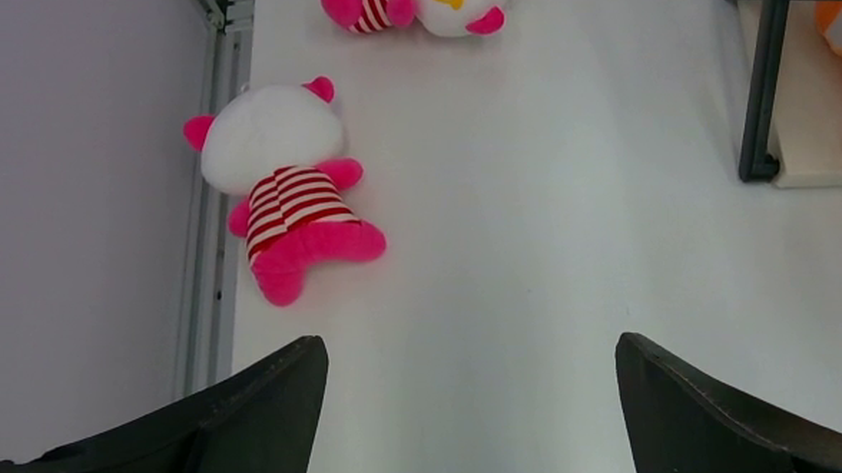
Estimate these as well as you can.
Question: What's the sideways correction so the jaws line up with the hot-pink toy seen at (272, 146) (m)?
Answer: 0.170 m to the left

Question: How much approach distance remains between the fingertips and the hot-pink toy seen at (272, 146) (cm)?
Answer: 31.1 cm

